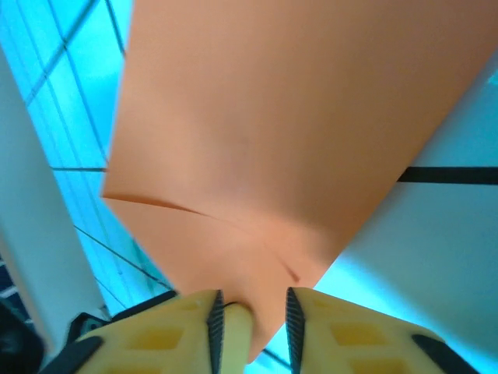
- Gripper aimed at the paper at (296, 125), within 20 mm?
- No
- Range to the paper at (296, 125)? No need to be exact.
- About 96 mm
